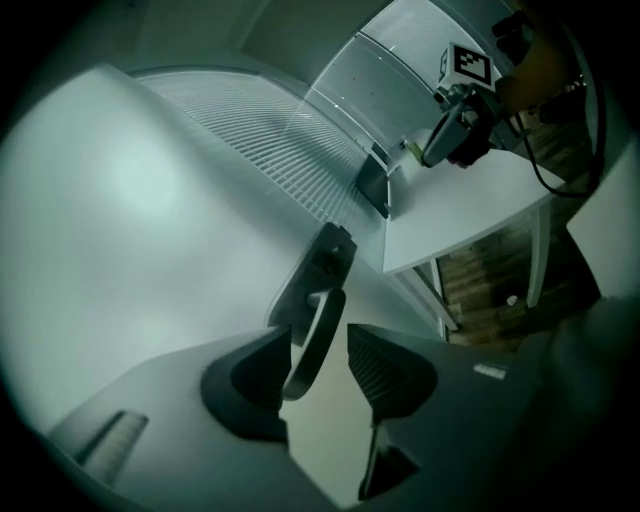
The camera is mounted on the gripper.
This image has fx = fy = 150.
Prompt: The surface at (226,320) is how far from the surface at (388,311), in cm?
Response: 44.6

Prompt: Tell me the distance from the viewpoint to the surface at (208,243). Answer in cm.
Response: 22.8

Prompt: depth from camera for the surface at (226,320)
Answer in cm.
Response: 20.3

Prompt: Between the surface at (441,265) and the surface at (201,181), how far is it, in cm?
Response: 146.6

